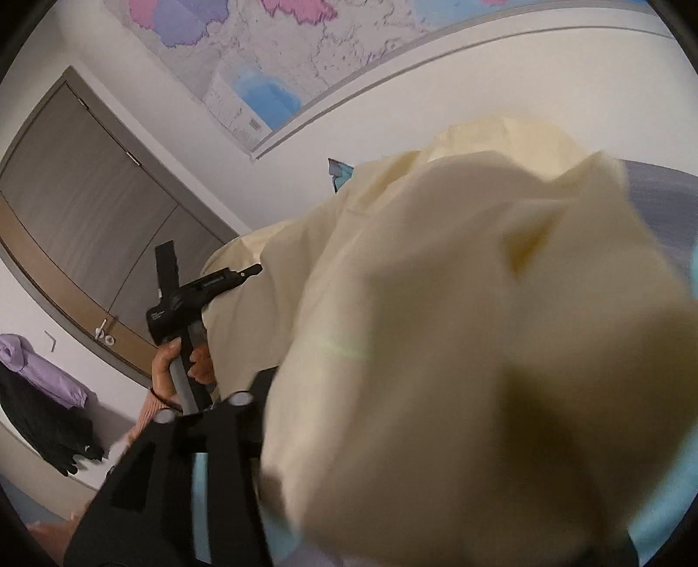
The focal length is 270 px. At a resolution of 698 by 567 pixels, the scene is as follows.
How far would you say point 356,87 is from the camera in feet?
0.71

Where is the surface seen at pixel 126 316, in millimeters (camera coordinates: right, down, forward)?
(-1016, 154, 887)

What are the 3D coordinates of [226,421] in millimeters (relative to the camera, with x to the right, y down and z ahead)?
(-38, 42, 66)

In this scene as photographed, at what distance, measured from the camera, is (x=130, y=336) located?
36.01 inches

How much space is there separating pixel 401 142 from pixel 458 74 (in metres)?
0.11

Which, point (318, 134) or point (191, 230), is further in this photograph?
point (191, 230)

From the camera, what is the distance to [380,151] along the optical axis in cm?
28.7

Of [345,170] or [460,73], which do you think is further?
[345,170]

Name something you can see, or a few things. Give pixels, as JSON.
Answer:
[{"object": "grey-brown double door", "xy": [87, 210]}]

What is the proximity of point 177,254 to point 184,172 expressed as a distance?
1.214 ft

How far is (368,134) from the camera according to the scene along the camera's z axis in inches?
10.70

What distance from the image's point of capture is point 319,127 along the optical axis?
1.004 feet

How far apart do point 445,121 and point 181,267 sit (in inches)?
47.21

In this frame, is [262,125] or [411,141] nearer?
[411,141]

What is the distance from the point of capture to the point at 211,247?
111.1cm

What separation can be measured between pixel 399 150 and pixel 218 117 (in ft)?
1.26

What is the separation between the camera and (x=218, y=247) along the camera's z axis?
113.1 cm

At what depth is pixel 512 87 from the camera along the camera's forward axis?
0.416ft
